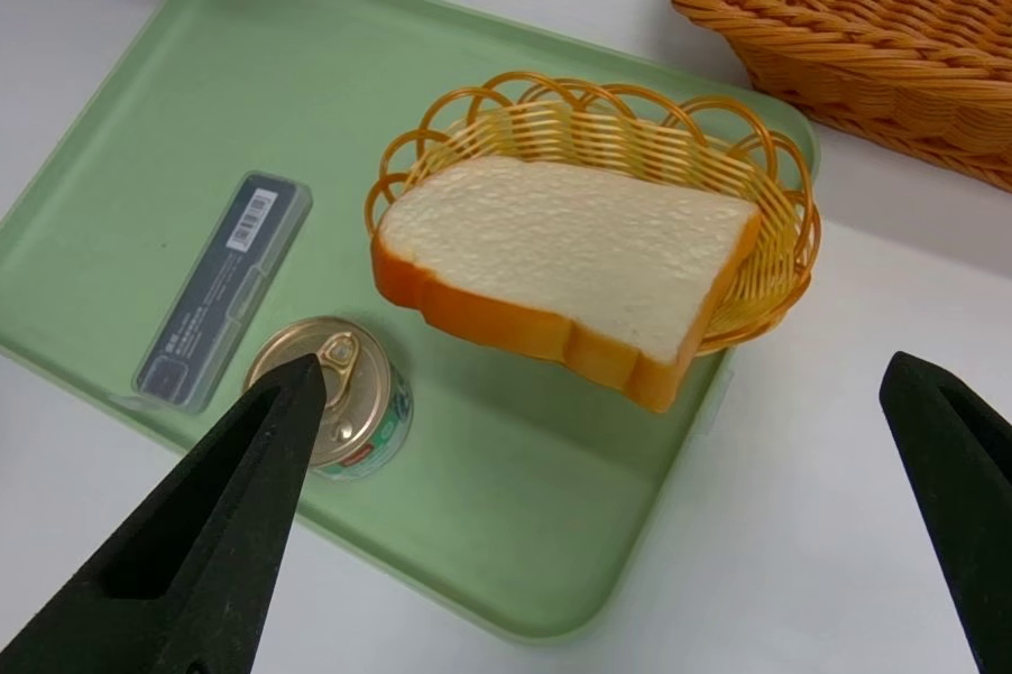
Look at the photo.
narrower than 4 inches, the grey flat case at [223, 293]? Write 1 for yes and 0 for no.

1

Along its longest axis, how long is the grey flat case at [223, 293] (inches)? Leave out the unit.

5.0

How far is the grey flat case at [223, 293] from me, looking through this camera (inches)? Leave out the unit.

13.7

